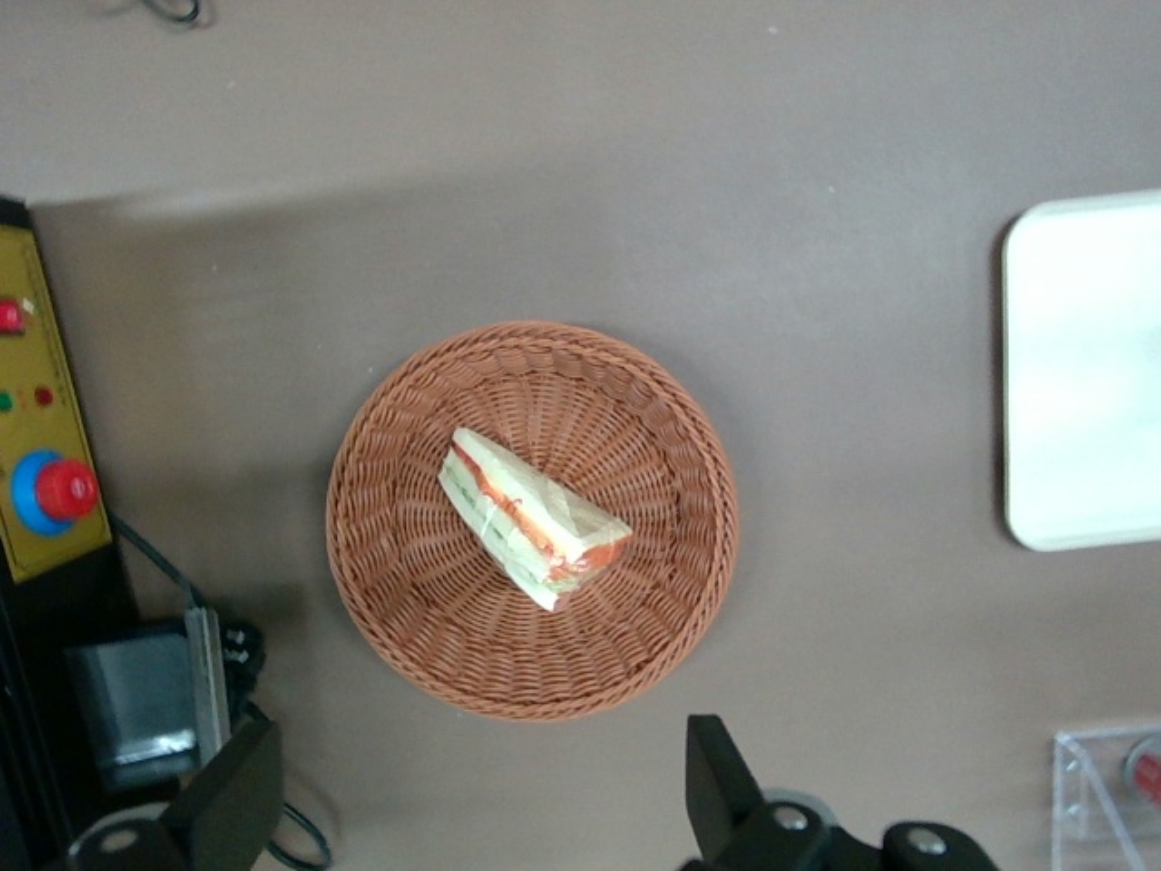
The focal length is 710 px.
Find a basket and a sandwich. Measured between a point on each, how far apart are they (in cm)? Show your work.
Basket: at (401, 616), depth: about 53.2 cm
Sandwich: at (534, 518), depth: about 47.2 cm
Gap in the image plane: about 13.2 cm
Depth gap = 53.2 - 47.2 = 6.0 cm
Total distance = sqrt(gap in the image plane^2 + depth gap^2) = sqrt(13.2^2 + 6.0^2) = 14.5 cm
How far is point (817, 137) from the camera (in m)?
0.519
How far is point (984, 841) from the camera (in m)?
0.594
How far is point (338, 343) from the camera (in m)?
0.535
